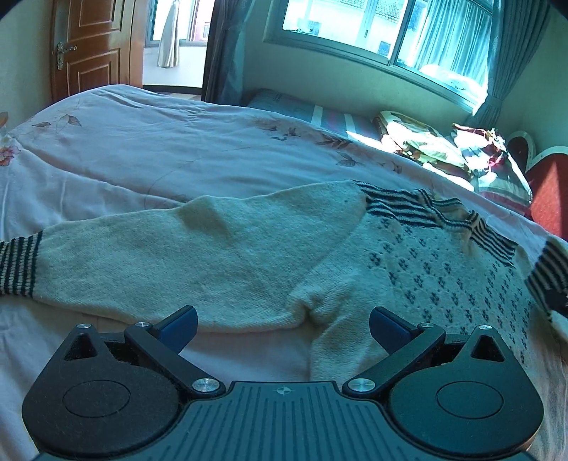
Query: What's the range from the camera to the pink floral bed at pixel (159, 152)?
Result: 31.6 centimeters.
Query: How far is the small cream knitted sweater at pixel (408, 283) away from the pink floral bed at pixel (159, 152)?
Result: 34.3 centimeters.
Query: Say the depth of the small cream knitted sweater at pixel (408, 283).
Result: 24.0 centimeters.
